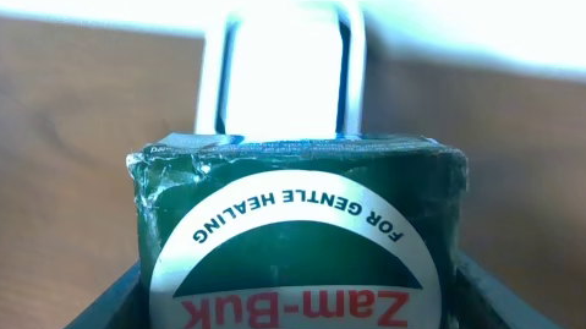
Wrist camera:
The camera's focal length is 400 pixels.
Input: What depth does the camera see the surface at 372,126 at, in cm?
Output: 29 cm
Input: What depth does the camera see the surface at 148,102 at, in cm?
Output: 31 cm
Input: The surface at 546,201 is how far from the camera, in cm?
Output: 26 cm
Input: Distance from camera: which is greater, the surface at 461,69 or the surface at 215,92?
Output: the surface at 461,69
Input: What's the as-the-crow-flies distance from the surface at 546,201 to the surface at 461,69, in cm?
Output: 11 cm
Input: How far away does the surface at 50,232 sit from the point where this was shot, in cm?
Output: 27 cm
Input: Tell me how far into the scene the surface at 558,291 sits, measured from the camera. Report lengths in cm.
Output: 24 cm
